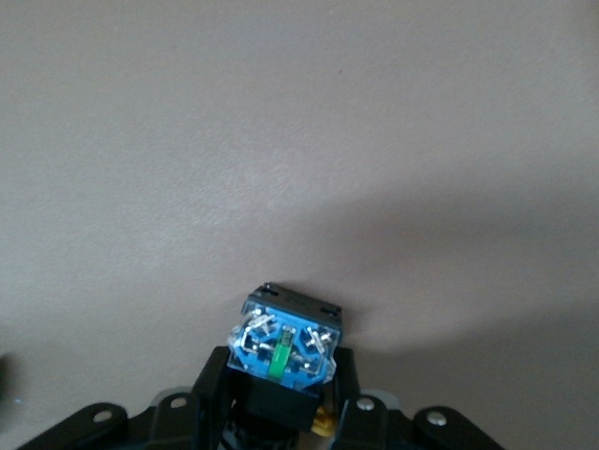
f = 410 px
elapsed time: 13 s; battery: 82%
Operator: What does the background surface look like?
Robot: Plain grey with soft shadows
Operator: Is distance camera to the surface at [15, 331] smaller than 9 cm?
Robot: no
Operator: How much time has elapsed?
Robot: 13 seconds
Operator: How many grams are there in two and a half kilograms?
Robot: There are 2,500 grams in two and a half kilograms.
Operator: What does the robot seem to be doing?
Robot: The gripper seems to be holding a small object between its fingers.
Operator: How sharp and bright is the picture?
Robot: Dim and slightly blurry
